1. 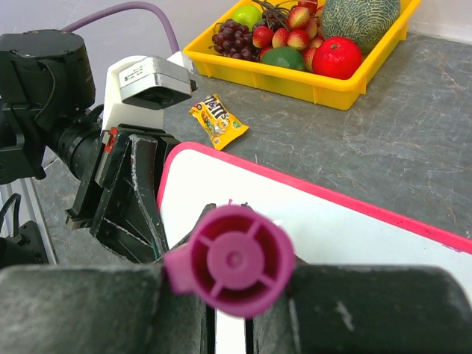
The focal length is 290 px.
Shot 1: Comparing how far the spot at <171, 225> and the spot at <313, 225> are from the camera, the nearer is the spot at <313, 225>.
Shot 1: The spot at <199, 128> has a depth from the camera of 21.0in.
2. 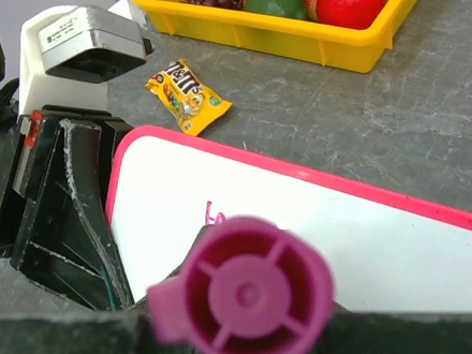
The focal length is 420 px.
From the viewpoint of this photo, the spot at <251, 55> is 21.5in away.
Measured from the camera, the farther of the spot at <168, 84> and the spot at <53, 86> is the spot at <168, 84>.
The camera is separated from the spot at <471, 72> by 16.7in.
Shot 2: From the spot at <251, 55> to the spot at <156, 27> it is 7.1in.
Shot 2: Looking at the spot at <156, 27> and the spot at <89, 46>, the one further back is the spot at <156, 27>.
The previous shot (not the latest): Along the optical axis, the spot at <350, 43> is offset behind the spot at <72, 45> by 8.2in.
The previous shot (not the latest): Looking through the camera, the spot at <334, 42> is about 17.5in away.
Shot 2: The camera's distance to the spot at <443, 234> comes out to 6.2in.
